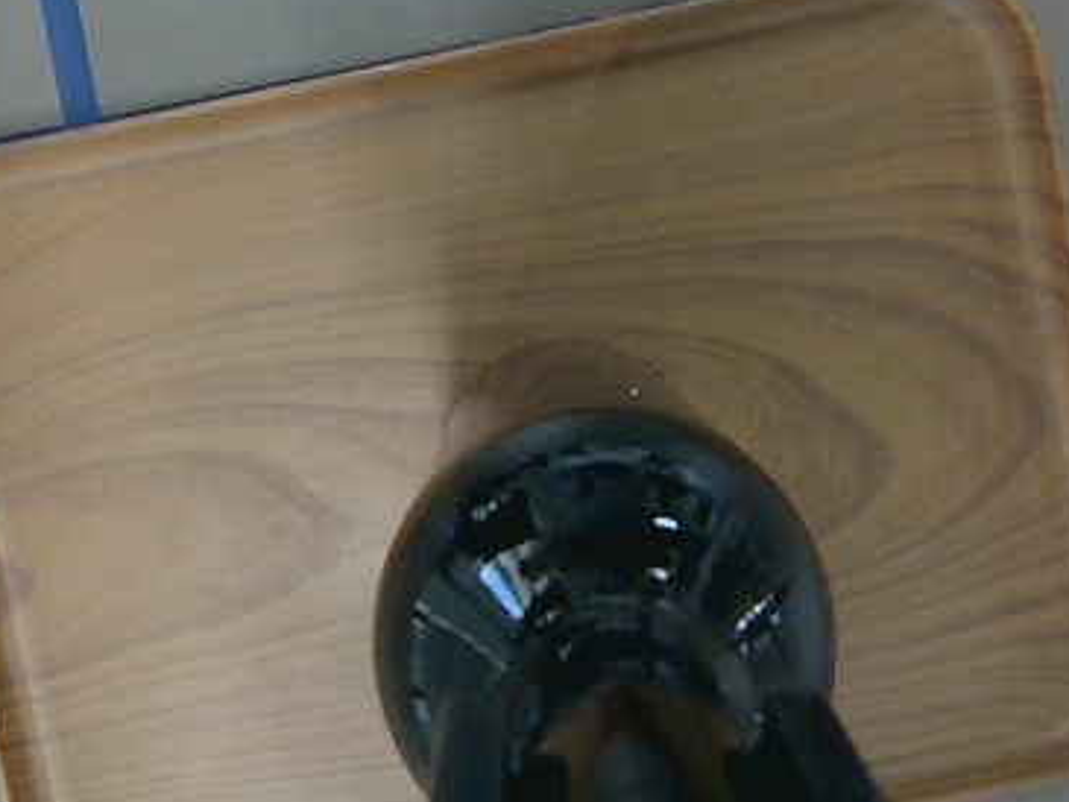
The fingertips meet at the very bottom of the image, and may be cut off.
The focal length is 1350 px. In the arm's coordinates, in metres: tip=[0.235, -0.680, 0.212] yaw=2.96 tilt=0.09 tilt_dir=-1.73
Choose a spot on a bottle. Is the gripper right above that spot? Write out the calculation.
Bottle: at (598, 595)
Where the gripper would land: (637, 777)
Gap right in the image ≈ -0.003 m
Gap up in the image ≈ 0.015 m
Image right, in the arm's axes = (cos(yaw), sin(yaw)) = (cos(2.96), sin(2.96)) = (-0.984, 0.181)
Image up, in the arm's axes = (-sin(yaw), cos(yaw)) = (-0.181, -0.984)
Move = gap right × image right + gap up × image up = -0.003 × (-0.984, 0.181) + 0.015 × (-0.181, -0.984) = (0.000, -0.015) m
Goal = tip + move = (0.235, -0.680) + (0.000, -0.015) = (0.235, -0.695) m
Distance to move = √(0.000² + (-0.015)²) = 0.015 m
Lined up (within 0.02 m)? 0.015 < 0.02, so yes
